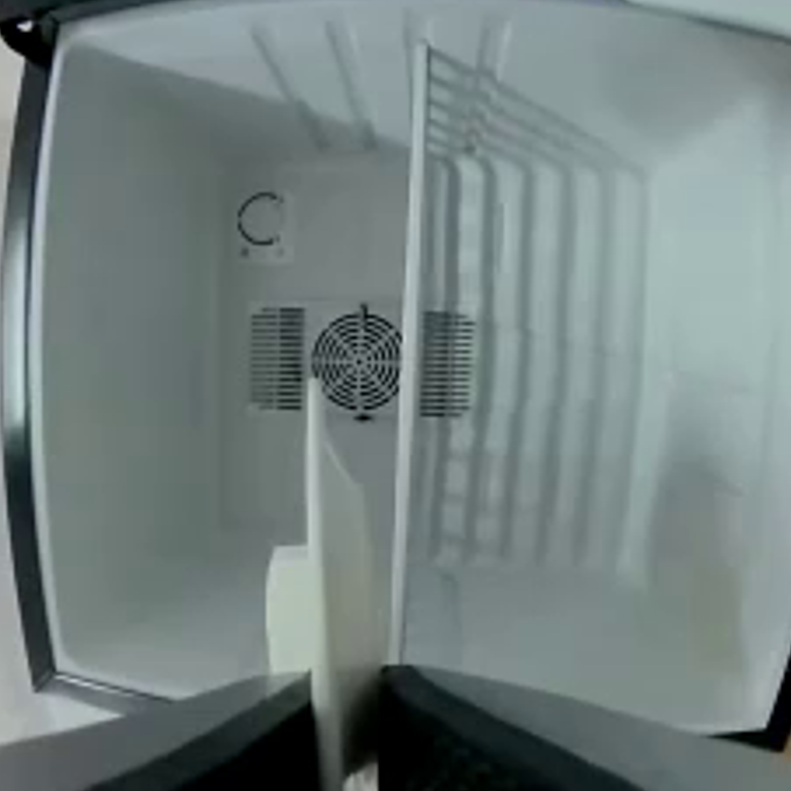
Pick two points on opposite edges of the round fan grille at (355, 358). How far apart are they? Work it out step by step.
Real span: about 8.5 cm
Endpoints: (355, 313), (355, 411)
Apparent span = 411 - 313 = 98 px
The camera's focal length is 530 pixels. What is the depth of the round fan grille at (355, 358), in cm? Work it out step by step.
Distance from the camera = focal length * real span / apparent span = 530 * 8.5 / 98 = 46.0 cm
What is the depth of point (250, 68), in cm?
30.9
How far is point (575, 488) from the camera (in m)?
0.43
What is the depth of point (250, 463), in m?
0.48
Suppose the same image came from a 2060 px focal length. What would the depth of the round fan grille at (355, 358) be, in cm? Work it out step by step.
Distance from the camera = focal length * real span / apparent span = 2060 * 8.5 / 98 = 178.7 cm
